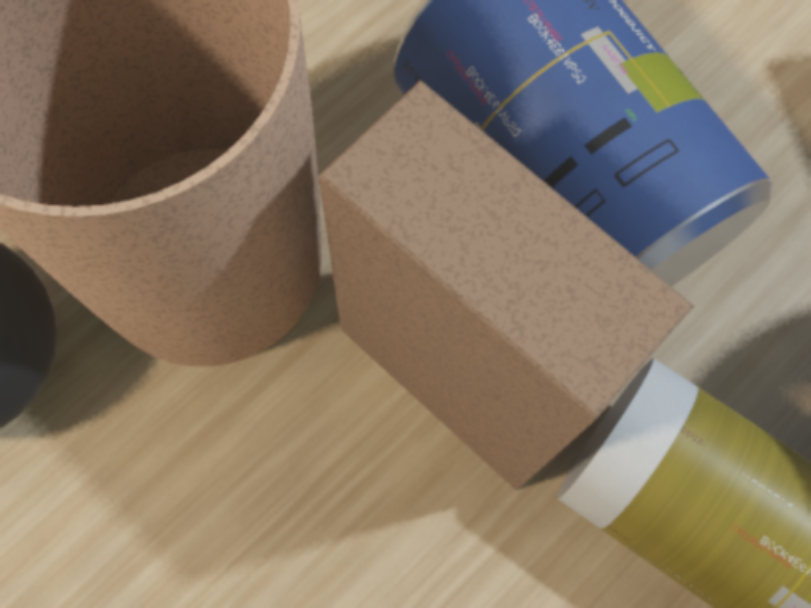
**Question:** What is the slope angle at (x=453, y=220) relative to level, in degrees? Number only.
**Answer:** 0

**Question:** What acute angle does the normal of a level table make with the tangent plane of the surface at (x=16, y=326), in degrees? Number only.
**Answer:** 27

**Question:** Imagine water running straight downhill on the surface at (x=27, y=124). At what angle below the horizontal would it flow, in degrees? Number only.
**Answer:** 88

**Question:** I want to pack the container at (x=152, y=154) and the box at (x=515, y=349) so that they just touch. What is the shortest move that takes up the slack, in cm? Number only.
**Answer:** 1

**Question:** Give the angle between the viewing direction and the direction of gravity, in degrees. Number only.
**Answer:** 18

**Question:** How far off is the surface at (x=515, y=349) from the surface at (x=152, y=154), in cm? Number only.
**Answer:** 18

